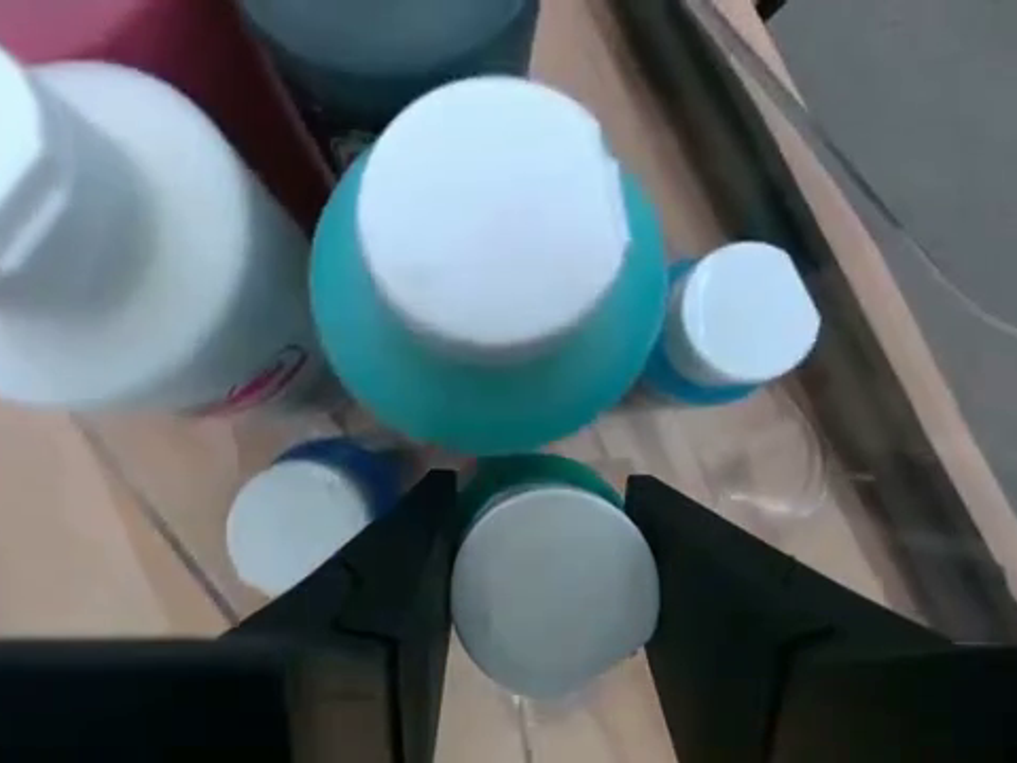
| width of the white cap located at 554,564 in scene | 25 millimetres |
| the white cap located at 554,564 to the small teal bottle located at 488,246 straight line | 41 millimetres |
